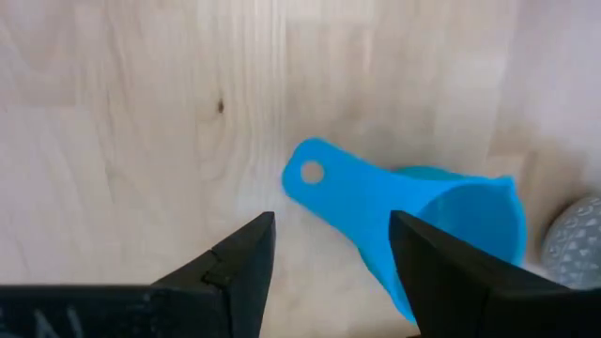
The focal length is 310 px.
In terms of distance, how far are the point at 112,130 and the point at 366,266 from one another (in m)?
0.174

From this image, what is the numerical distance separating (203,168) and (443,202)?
14.7 cm

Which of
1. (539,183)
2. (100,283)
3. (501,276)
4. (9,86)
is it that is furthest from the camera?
(539,183)

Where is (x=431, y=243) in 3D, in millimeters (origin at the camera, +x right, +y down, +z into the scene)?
(33, 19, 78)

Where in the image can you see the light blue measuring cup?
(376, 202)

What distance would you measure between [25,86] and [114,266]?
0.099 meters

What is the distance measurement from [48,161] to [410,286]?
16.7 centimetres

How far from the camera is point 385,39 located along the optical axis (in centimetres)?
16.4

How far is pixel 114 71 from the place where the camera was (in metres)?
0.138

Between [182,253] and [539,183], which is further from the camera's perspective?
[539,183]

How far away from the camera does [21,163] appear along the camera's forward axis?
14.0 centimetres

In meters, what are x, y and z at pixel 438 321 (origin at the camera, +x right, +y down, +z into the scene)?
(0.034, 0.038, 0.075)

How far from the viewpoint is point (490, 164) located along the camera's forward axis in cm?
21.3

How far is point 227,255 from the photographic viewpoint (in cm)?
7.1

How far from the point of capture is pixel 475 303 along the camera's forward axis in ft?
0.201

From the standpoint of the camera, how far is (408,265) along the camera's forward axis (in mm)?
90

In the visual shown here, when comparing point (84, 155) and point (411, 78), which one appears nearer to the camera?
point (84, 155)

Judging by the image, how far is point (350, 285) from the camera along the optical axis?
0.715 feet
